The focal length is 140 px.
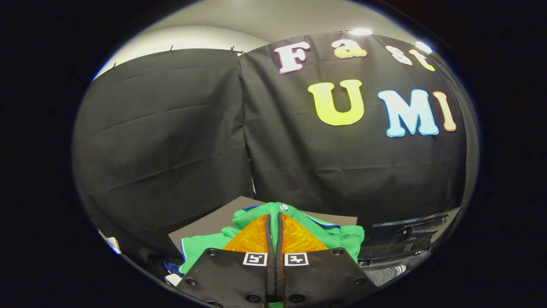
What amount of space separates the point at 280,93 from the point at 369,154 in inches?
26.92

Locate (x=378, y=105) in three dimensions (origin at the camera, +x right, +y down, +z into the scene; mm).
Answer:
(553, -344, 566)

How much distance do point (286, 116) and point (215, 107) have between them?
45.6 centimetres

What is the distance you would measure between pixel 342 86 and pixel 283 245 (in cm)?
88.3

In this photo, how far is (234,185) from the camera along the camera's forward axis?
2.915ft

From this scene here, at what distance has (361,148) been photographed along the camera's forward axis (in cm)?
67.5

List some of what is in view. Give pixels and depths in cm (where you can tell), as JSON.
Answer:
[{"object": "pale lit ceiling", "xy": [273, 17]}, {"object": "black cloth wall", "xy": [170, 128], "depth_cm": 56.7}, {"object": "grey board", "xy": [205, 224], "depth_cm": 29.5}]

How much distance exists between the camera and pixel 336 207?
2.649 feet

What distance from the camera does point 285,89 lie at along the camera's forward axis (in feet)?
2.617

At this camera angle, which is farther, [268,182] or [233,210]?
[268,182]

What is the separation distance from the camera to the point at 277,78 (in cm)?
79.5

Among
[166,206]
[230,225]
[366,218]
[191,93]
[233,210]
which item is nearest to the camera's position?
[230,225]

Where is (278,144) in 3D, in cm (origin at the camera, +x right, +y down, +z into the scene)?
(0.3, -11.1, 88.6)

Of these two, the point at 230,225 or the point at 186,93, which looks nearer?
the point at 230,225

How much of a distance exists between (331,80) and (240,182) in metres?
0.960

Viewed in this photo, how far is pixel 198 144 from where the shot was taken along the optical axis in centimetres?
70.9

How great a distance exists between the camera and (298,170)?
0.885 meters

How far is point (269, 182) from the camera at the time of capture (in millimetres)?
956
